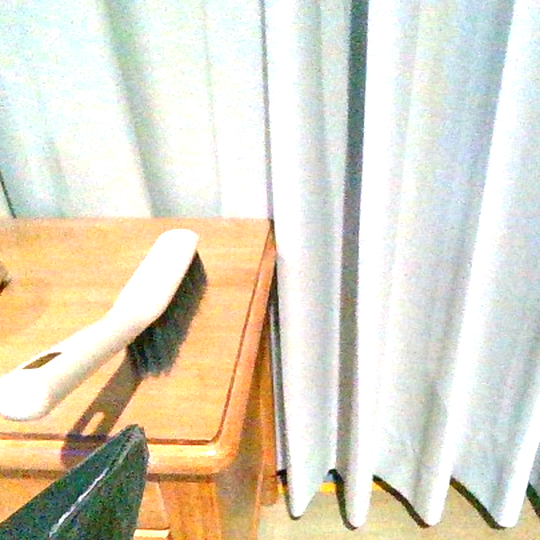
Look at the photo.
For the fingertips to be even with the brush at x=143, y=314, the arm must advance 25.7 cm.
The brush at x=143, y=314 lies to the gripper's left.
